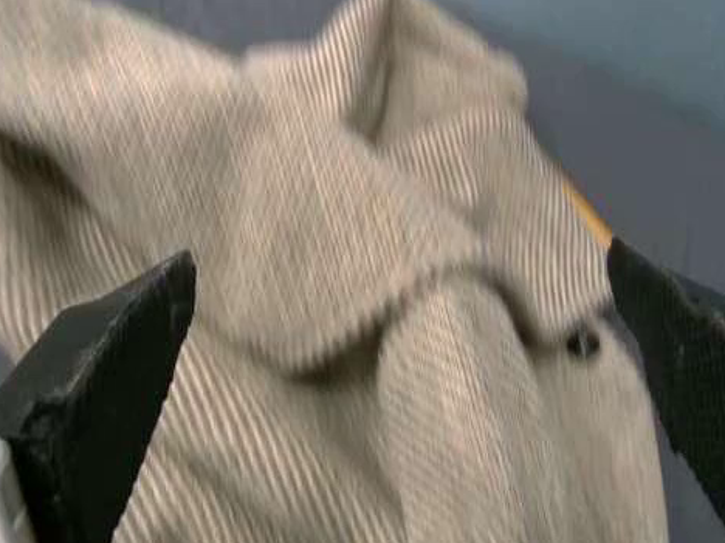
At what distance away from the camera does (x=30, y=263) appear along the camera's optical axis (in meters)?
0.237

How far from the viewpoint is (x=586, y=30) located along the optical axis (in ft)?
1.644

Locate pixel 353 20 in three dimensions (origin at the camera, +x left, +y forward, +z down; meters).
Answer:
(0.006, 0.323, -0.121)

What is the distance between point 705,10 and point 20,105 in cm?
52.1

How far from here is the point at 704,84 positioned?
47.1 centimetres

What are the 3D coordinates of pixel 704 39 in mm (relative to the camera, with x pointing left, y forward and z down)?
(-309, 453, -158)

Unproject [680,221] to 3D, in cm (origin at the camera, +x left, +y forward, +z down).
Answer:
(-25.1, 39.5, -2.9)

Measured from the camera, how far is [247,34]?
1.657 ft

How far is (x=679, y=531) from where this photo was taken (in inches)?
11.02

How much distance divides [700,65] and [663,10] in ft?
0.174

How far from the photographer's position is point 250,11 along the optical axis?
0.526 meters

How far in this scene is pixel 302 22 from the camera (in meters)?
0.520

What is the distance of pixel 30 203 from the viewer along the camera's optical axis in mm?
247

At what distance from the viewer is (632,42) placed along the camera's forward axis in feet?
1.589
